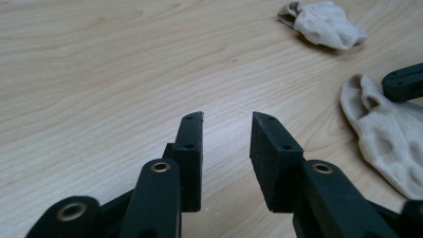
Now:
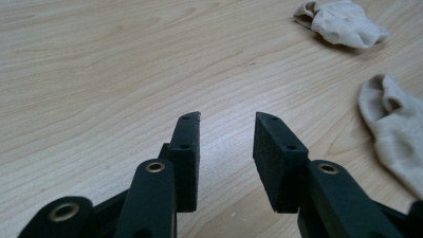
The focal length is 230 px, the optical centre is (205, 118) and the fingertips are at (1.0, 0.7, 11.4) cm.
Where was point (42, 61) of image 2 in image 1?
[16, 50]
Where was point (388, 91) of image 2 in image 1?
[366, 90]
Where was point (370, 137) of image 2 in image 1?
[351, 135]
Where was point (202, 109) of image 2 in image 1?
[181, 104]
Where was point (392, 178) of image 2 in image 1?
[370, 170]
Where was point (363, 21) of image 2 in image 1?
[343, 23]
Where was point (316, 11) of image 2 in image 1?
[299, 11]
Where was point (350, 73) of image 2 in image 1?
[329, 73]
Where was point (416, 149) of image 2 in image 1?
[395, 145]
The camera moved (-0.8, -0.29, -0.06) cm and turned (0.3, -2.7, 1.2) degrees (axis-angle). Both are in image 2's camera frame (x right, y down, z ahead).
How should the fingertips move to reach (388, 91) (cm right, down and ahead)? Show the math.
In image 1: (366, 90)
Lens distortion: small
With the camera's turn undone = (366, 90) rotated by (-0.3, 2.7, -1.2) degrees = (382, 87)
Parallax in x = 382 − 388 = -6 px, too small to triangulate
Estimated depth ≈ 19.4 cm
Right of the camera ≈ 15.6 cm
Down from the camera ≈ -2.3 cm
Offset = (right, down, depth) − fingertips = (15.6, -2.3, 19.4) − (1.0, 0.7, 11.4) = (14.6, -3.0, 8.0) cm
Between the fingers? no
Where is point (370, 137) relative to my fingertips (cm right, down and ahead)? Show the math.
In image 1: (351, 135)
Lens distortion: small
With the camera's turn undone = (351, 135) rotated by (-0.3, 2.7, -1.2) degrees = (367, 133)
Parallax in y = 133 − 137 = -4 px, too small to triangulate
Estimated depth ≈ 18.5 cm
Right of the camera = (x − centre x) × depth / focal length = (370 − 205) × 18.5 / 230 = 13.3 cm
Down from the camera = (y − centre y) × depth / focal length = (137 − 118) × 18.5 / 230 = 1.5 cm
Offset = (right, down, depth) − fingertips = (13.3, 1.5, 18.5) − (1.0, 0.7, 11.4) = (12.3, 0.8, 7.1) cm
Between the fingers? no
